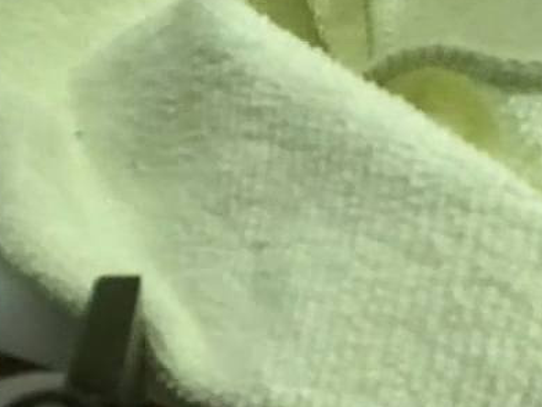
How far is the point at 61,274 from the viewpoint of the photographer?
0.148 meters

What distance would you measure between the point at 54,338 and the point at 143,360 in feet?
0.068

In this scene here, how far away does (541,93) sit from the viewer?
0.145m

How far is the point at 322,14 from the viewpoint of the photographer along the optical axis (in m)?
0.224

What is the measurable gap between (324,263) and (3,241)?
0.163ft

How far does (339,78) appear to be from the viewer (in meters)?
0.146

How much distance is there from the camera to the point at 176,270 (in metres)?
0.152

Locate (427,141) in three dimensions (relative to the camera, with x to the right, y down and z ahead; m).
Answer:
(0.021, -0.008, 0.138)

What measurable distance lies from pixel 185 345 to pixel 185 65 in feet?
0.142

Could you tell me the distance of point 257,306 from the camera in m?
0.143

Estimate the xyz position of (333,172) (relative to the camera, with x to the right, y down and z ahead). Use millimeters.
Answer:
(9, -4, 141)

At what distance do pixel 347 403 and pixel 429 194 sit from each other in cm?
3.0

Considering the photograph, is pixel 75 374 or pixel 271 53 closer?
pixel 75 374

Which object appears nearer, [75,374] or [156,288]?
[75,374]

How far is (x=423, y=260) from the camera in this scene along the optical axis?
13.7 centimetres

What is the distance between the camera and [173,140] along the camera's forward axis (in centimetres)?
15.7

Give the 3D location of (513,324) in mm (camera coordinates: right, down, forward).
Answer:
(32, 16, 135)

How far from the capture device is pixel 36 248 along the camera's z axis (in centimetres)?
15.0
